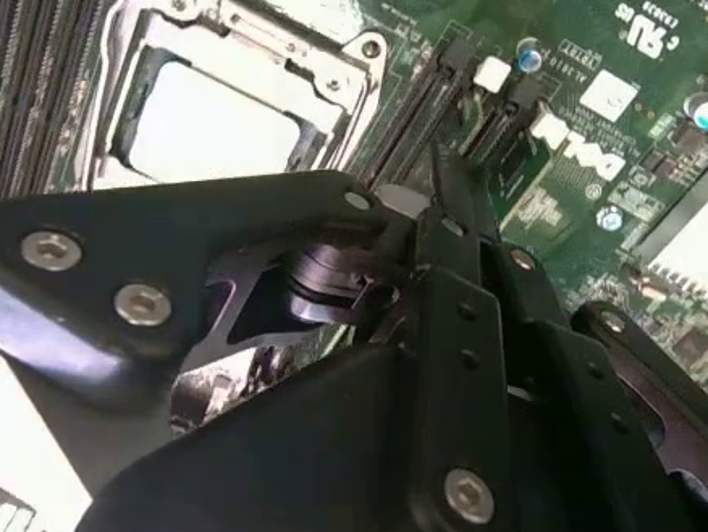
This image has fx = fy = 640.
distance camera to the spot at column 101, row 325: 7cm
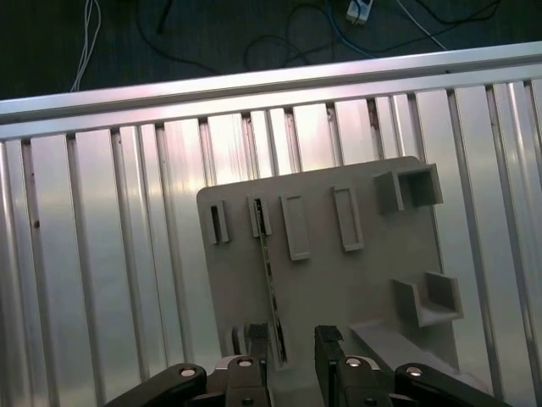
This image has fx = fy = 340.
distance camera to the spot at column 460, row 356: 31cm
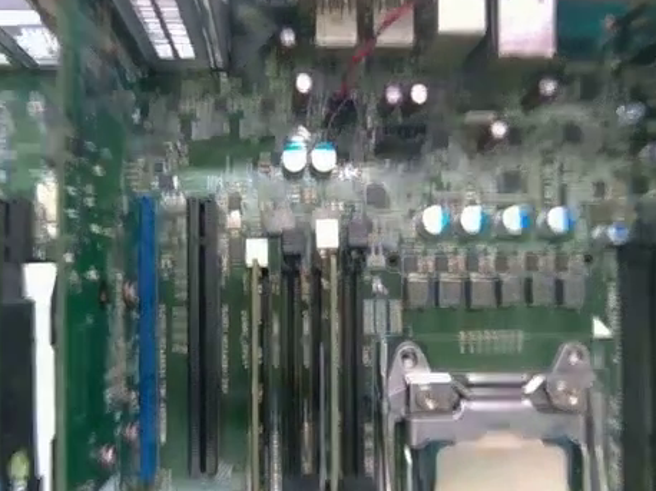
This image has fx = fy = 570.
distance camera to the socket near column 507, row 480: 18cm
